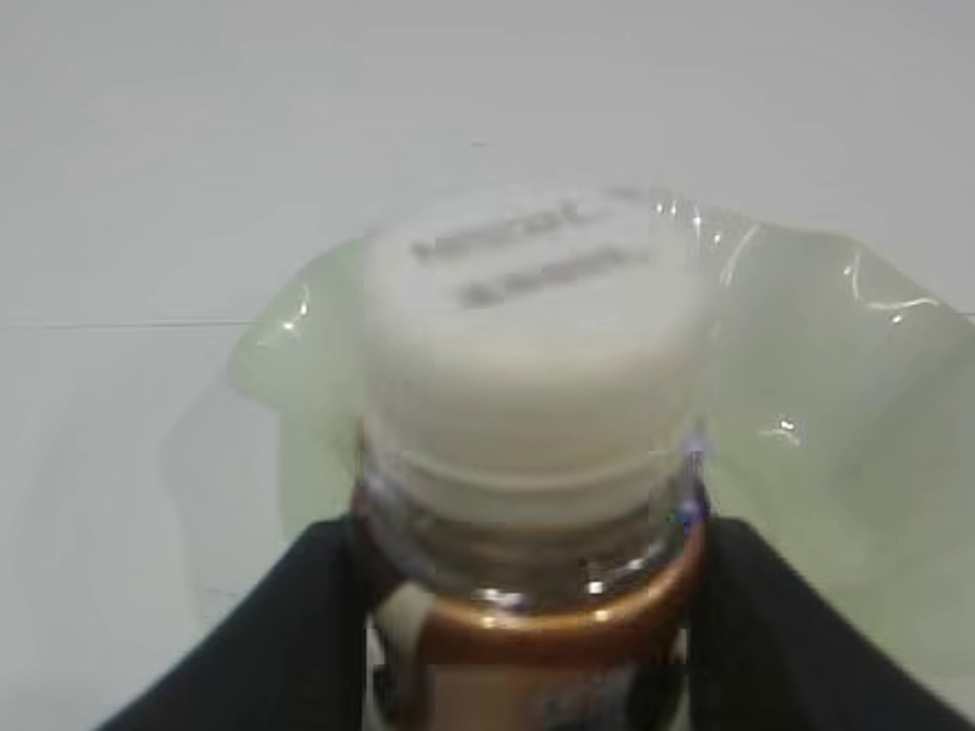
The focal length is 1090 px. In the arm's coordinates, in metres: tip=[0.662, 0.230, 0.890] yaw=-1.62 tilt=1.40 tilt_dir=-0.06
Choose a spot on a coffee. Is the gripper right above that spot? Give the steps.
Coffee: pixel (534, 345)
Going straight down, the gripper lands at: (529, 597)
Offset right in the image ≈ -0.005 m
Offset up in the image ≈ -0.016 m (measured in the arm's xy plane; from this camera angle, the point appears above the landing spot)
Image right, in the arm's axes = (cos(yaw), sin(yaw)) = (cos(-1.62), sin(-1.62)) = (-0.049, -0.999)
Image up, in the arm's axes = (-sin(yaw), cos(yaw)) = (0.999, -0.049)
Move = offset right · image right + offset up · image up = -0.005 · (-0.049, -0.999) + (-0.016) · (0.999, -0.049) = (-0.016, 0.006) m
Target = tip + move = (0.662, 0.230) + (-0.016, 0.006) = (0.646, 0.236) m
Length of the move = √((-0.016)² + 0.006²) = 0.017 m
Lined up (within 0.02 m)? 0.017 < 0.02, so yes
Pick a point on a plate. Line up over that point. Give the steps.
Plate: pixel (907, 312)
Going straight down, the gripper lands at: (529, 597)
Offset right in the image ≈ 0.128 m
Offset up in the image ≈ 0.206 m
Image right, in the arm's axes = (cos(yaw), sin(yaw)) = (cos(-1.62), sin(-1.62)) = (-0.049, -0.999)
Image up, in the arm's axes = (-sin(yaw), cos(yaw)) = (0.999, -0.049)
Move = offset right · image right + offset up · image up = 0.128 · (-0.049, -0.999) + 0.206 · (0.999, -0.049) = (0.200, -0.138) m
Target = tip + move = (0.662, 0.230) + (0.200, -0.138) = (0.862, 0.092) m
Length of the move = √(0.200² + (-0.138)²) = 0.243 m
Lined up before moving (within 0.02 m)? 0.243 ≥ 0.02, so no
